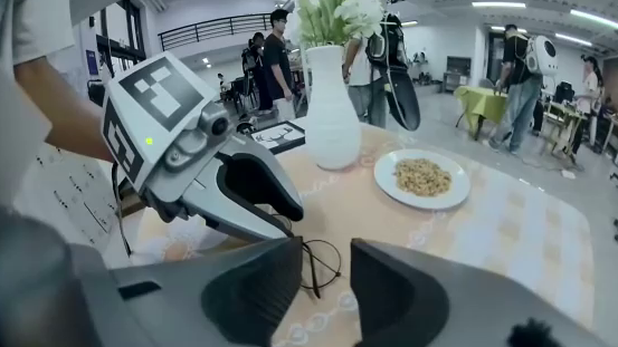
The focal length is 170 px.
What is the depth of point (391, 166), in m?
0.282
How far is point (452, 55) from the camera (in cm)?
393.1
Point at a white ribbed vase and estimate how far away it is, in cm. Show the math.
Location: (332, 125)
Edges: (333, 46), (333, 169)
Size in pixels = 169 - 46 = 123 px
True size ≈ 19.5 cm
Depth = focal length × true size / size in pixels = 170 × 19.5 / 123 = 27.0 cm
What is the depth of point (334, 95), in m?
0.249
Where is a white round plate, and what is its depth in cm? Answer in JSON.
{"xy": [384, 171], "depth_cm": 27.2}
